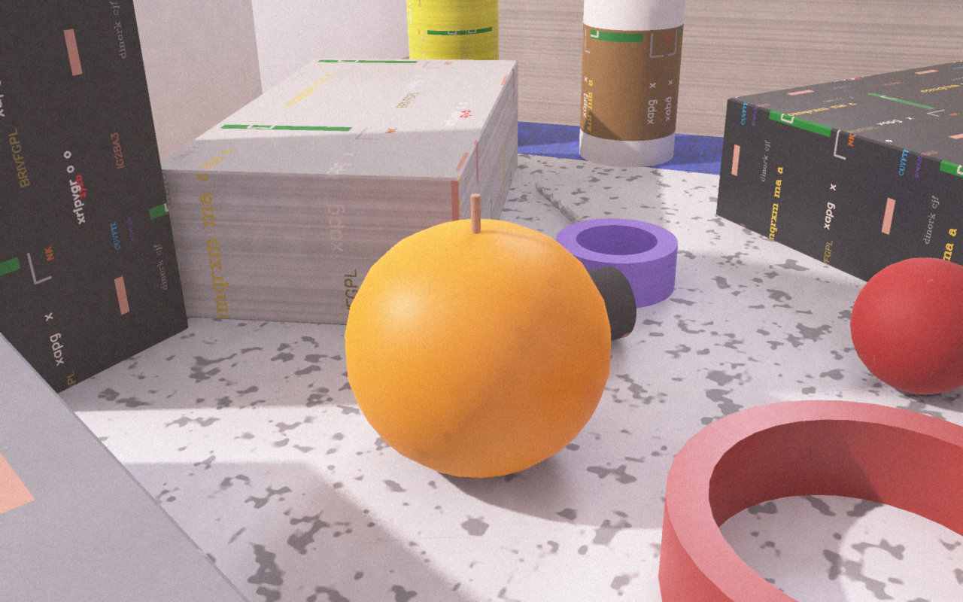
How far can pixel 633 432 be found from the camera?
27.8 centimetres

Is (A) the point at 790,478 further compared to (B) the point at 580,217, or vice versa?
(B) the point at 580,217

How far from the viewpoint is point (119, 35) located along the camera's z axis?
0.958 feet

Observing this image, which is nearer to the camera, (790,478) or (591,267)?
(790,478)

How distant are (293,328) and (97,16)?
0.124 metres

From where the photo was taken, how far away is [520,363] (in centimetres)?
22.2

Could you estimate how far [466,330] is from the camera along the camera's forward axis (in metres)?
0.222

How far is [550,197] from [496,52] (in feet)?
0.415

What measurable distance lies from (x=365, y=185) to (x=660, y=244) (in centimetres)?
11.9

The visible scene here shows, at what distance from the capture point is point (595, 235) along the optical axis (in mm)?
382

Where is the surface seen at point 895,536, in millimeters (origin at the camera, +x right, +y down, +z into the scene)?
(105, 59, 234)

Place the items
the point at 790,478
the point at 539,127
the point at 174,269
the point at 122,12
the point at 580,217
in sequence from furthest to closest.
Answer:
the point at 539,127 → the point at 580,217 → the point at 174,269 → the point at 122,12 → the point at 790,478

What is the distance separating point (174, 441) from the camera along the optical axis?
0.277m

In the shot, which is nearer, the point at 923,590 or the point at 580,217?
the point at 923,590

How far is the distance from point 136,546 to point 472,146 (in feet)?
0.825

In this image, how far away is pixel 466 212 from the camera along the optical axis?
13.24 inches

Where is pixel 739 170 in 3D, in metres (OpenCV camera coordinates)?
(0.118, -0.060, 0.423)

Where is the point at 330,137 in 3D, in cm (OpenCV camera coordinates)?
(-5.9, -6.4, 36.2)

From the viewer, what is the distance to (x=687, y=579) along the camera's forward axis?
0.644ft

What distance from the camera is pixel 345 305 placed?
1.116 feet

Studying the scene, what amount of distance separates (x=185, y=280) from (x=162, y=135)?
1.704m

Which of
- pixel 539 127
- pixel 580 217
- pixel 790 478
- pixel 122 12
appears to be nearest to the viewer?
pixel 790 478

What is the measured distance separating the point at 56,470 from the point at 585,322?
0.447ft
